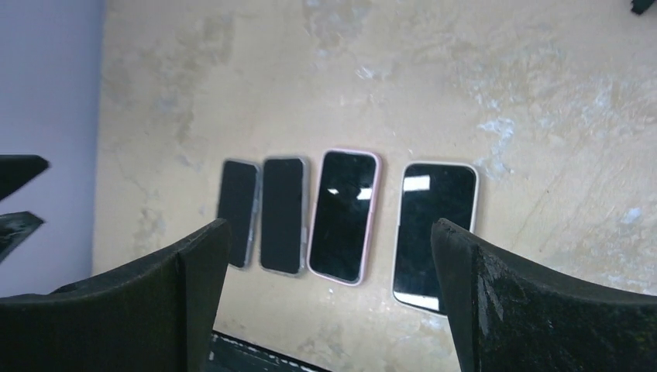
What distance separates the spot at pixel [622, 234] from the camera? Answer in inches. Depth: 10.6 inches.
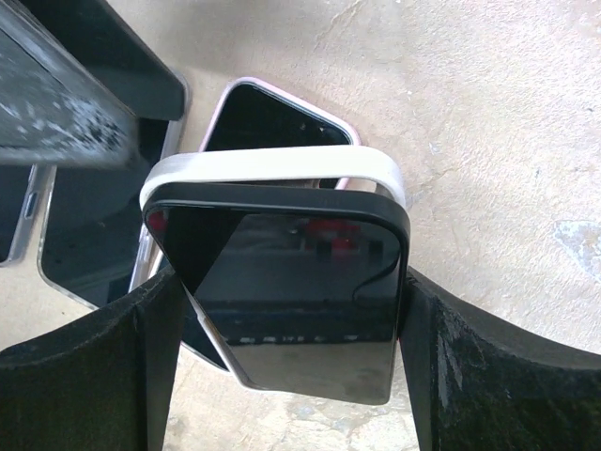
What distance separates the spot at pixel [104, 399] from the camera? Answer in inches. Depth: 3.1 inches.
